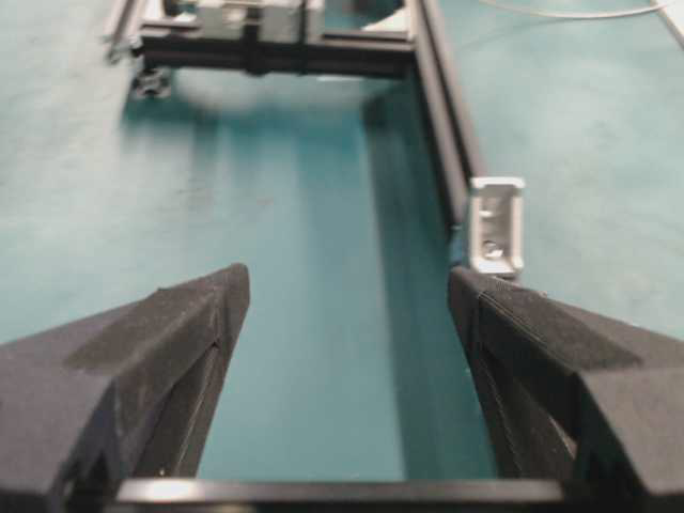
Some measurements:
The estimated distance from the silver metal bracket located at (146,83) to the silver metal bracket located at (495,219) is 0.22 m.
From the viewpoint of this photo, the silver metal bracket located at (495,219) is 0.27 m away.
